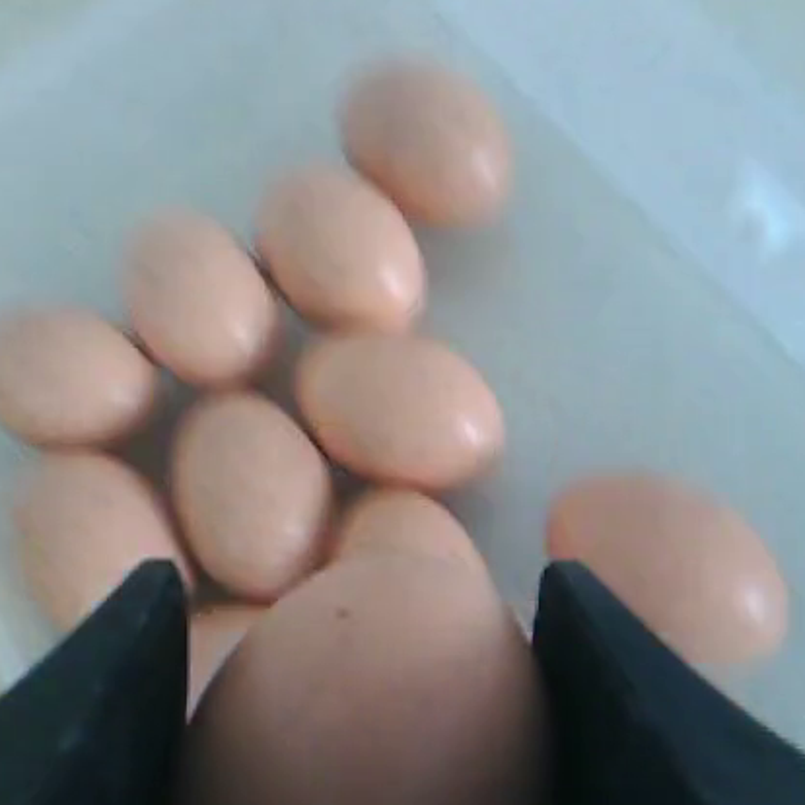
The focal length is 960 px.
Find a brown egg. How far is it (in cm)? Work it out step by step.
Pixel: (362, 726)
Opposite edges: (193, 717), (547, 717)
Span in pixels = 547 − 193 = 354 px
Actual span ≈ 3.9 cm
Distance from the camera = focal length × actual span / span in pixels = 960 × 3.9 / 354 = 10.6 cm
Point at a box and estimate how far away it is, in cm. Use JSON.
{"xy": [683, 242], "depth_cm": 31.5}
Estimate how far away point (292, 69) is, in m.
0.36
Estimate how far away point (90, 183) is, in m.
0.35
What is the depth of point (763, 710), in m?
0.26
